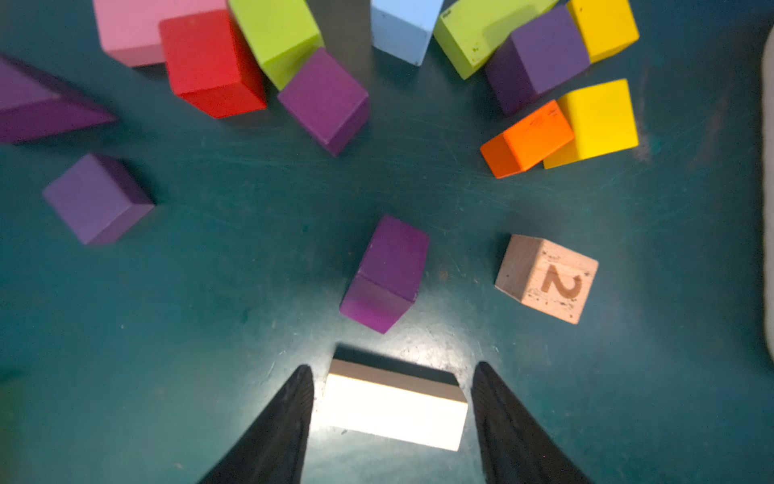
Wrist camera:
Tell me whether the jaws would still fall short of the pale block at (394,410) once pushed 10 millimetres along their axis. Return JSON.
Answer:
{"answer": true}
